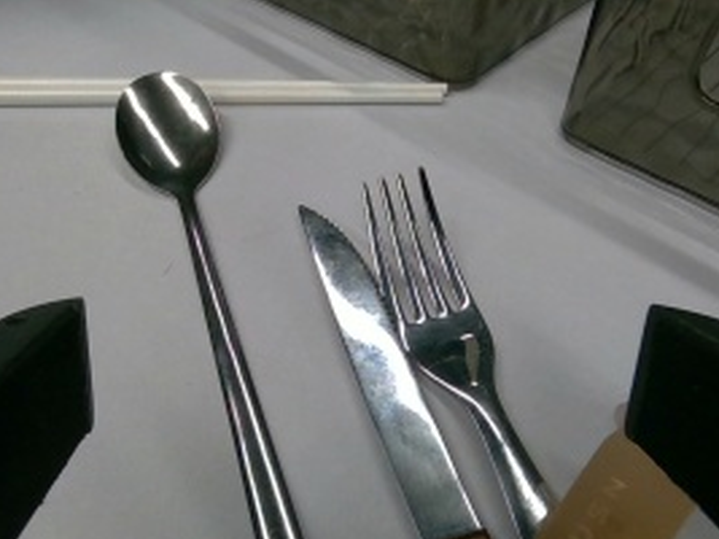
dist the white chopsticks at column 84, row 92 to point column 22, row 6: 4.1 in.
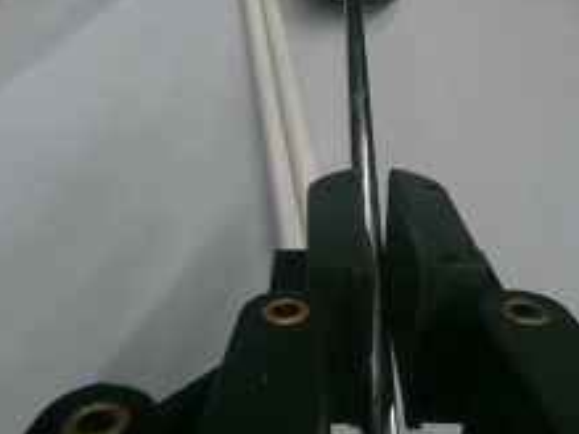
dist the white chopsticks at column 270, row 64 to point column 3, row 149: 3.4 in.
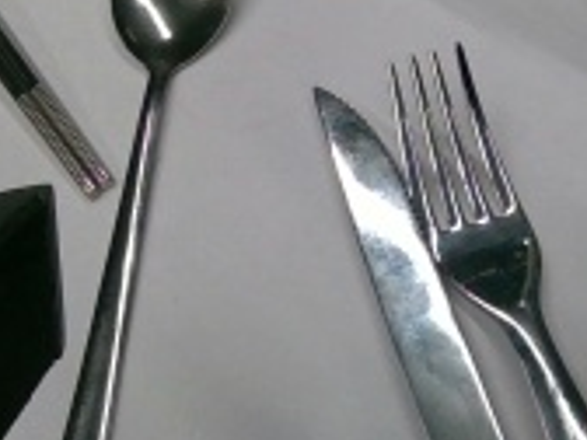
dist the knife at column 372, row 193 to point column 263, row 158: 1.2 in.
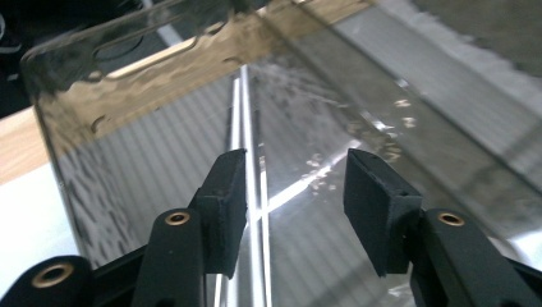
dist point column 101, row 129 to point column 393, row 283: 10.1 in.
